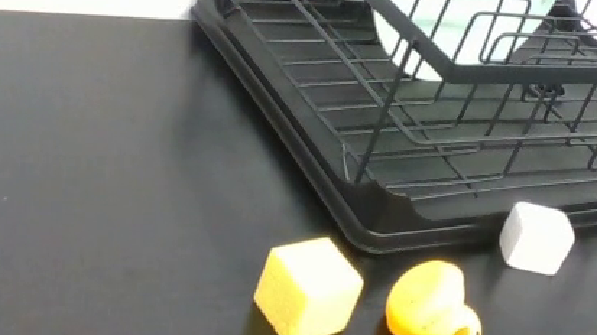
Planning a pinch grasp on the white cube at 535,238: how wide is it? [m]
About 0.045 m.
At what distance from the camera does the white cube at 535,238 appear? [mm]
I'd say 547 mm.
